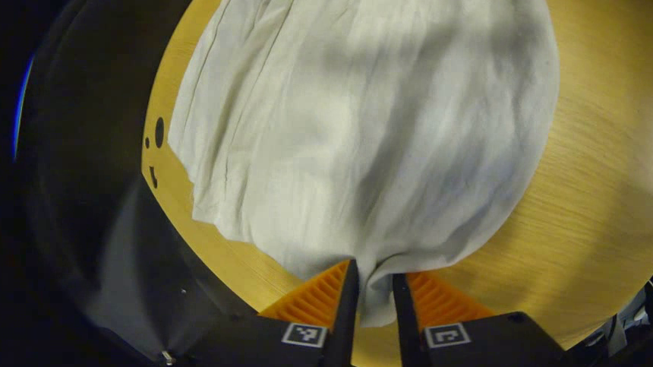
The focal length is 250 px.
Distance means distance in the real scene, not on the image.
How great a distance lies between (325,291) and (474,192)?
0.317 feet

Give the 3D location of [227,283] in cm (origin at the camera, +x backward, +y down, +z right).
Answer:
(-27.3, 14.7, -13.4)

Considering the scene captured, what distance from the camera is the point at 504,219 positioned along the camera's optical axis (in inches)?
4.17

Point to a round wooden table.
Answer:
[621,129]

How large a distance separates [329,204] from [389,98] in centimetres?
8.5

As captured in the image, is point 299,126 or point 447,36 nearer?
point 447,36

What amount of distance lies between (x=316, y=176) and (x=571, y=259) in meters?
0.188

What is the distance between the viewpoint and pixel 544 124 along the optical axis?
0.273 feet

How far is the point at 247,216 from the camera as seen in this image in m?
0.198

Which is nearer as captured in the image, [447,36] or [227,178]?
[447,36]

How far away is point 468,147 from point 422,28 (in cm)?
8.7

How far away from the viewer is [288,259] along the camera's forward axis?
0.622 ft

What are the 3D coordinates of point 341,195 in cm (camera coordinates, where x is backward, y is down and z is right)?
(-15.4, 0.9, 0.9)

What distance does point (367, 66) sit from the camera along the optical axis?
0.429 feet

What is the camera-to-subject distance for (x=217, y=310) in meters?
0.508

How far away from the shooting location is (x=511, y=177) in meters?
0.099

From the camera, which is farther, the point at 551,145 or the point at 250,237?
the point at 250,237

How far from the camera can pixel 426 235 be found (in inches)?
5.02
